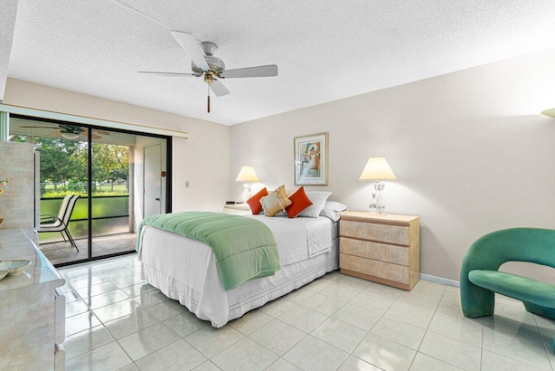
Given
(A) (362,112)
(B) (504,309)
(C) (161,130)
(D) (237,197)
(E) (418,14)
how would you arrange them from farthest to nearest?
(D) (237,197) > (C) (161,130) > (A) (362,112) > (B) (504,309) > (E) (418,14)

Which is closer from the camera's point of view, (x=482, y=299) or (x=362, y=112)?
(x=482, y=299)

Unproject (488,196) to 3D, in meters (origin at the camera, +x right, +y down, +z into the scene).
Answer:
(2.27, 0.12, 2.74)

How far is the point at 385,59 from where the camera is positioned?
104 inches

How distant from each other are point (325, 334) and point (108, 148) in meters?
4.14

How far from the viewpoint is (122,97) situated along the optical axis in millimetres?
3725

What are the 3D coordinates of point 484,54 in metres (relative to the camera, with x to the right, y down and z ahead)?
(2.09, -1.32, 2.57)

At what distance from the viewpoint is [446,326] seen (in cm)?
213

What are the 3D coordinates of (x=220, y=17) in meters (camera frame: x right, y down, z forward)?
(-0.45, -1.32, 1.97)

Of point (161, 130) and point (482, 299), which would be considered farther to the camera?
point (161, 130)

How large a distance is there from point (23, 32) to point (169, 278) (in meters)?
2.52

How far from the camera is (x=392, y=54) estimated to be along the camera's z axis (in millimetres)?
2551

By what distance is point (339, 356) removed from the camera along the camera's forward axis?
177 centimetres

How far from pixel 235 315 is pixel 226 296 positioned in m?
0.25

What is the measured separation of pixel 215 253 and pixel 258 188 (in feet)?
10.0

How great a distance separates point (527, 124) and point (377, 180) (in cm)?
153

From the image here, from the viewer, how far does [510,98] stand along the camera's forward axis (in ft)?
8.68

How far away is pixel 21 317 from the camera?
37.4 inches

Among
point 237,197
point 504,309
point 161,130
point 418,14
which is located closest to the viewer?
point 418,14

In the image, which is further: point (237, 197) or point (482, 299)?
point (237, 197)

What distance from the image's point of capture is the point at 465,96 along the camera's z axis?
288cm

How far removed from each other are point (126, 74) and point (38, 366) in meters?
2.95

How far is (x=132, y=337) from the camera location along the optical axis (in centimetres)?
195
